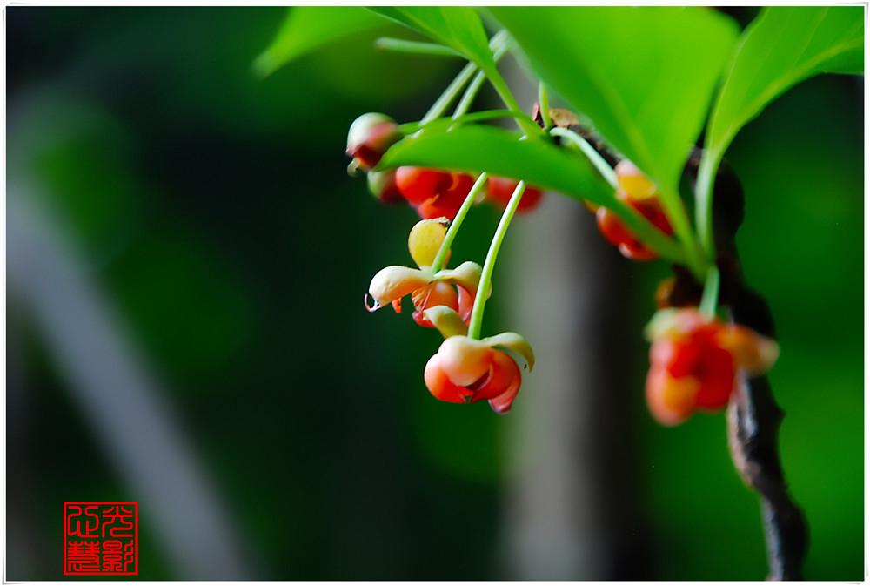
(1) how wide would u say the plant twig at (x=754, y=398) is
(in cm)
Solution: I'd say 0.5 centimetres.
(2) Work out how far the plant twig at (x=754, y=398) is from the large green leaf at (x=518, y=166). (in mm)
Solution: About 38 millimetres apart.
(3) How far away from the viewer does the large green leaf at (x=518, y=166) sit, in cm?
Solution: I'd estimate 12.7 centimetres.
